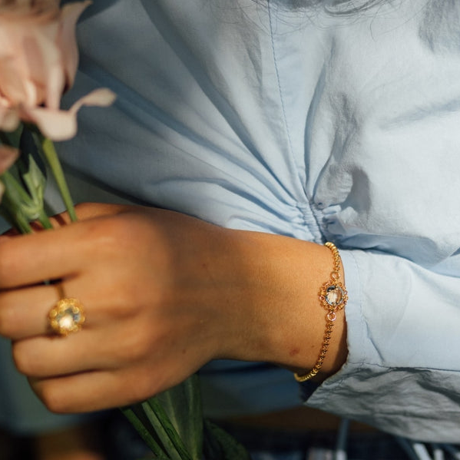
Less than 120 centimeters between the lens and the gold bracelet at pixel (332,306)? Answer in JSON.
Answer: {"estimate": true}
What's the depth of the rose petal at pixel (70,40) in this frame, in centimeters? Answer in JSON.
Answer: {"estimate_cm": 36.4}
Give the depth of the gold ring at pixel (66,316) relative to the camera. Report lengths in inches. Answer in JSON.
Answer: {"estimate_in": 15.1}
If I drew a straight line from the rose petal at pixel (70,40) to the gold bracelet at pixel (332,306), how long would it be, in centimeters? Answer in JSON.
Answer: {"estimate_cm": 19.1}
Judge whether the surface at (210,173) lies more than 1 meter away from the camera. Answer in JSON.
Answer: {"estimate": false}
